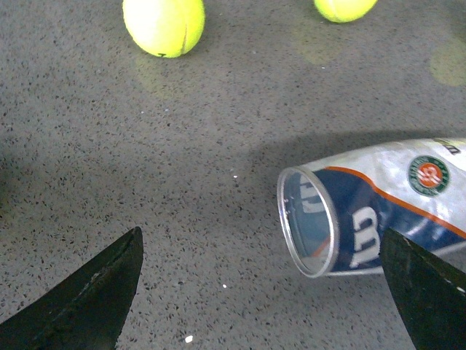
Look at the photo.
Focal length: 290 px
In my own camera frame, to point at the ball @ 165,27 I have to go up.
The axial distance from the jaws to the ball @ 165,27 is 6.9 inches.
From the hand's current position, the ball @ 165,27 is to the left.
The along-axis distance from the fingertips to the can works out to 2.7 inches.
